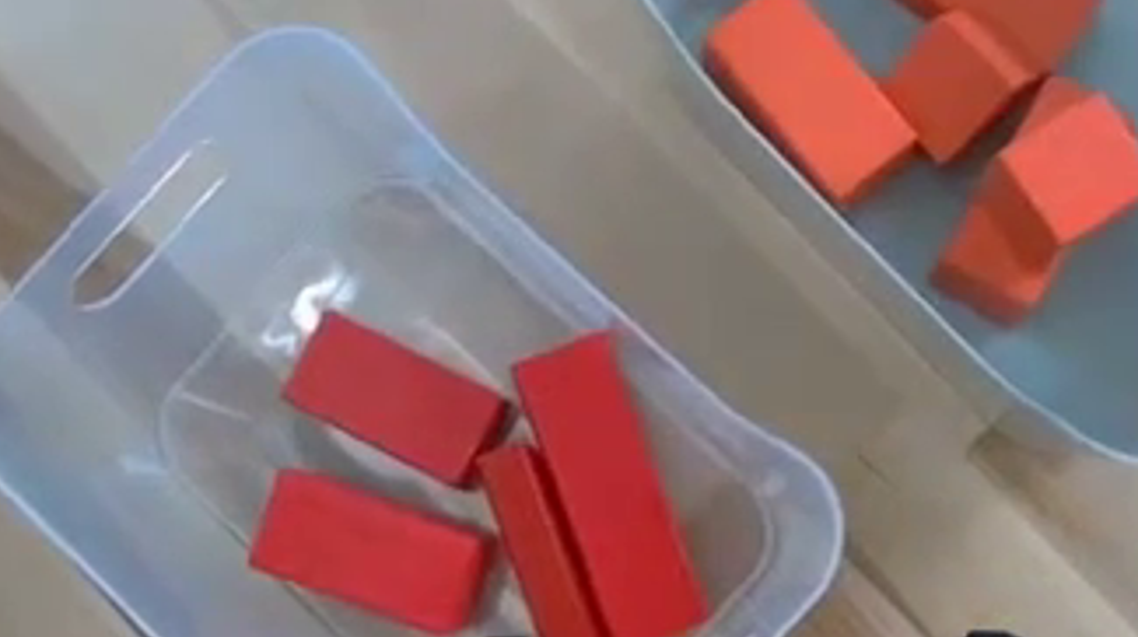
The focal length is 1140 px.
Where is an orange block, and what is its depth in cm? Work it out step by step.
Pixel: (796, 82)
Endpoints: (735, 8), (881, 178)
Size in the image = sqrt((881 - 735)**2 + (178 - 8)**2) = 224 px
Physical size ~ 6.4 cm
Distance = focal length * physical size / size in the image = 1140 * 6.4 / 224 = 32.6 cm
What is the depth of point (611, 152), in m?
0.35
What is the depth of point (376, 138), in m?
0.36
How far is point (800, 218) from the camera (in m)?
0.33
